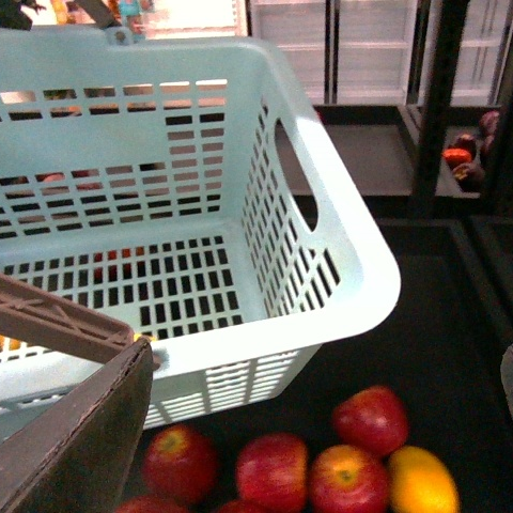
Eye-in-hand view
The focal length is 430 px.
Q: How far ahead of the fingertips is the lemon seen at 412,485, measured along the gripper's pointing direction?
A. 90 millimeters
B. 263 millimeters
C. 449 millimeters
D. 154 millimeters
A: D
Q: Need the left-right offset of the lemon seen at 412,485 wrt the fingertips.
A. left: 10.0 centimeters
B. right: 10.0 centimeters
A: B
